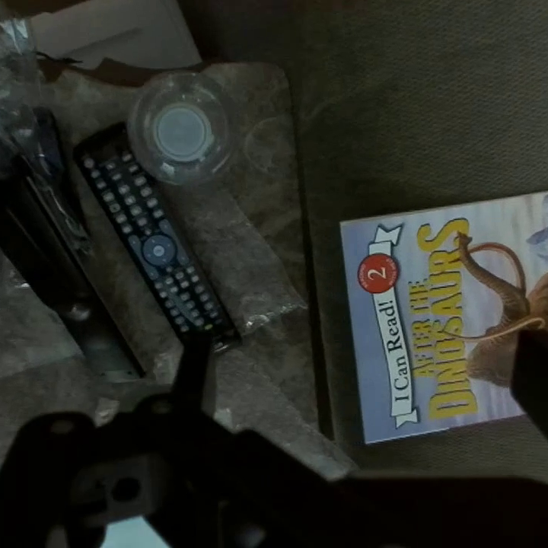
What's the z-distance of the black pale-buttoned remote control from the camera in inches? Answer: 17.1 inches
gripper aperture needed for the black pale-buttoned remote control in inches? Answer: 1.7 inches
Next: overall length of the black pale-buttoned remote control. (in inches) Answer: 8.0 inches
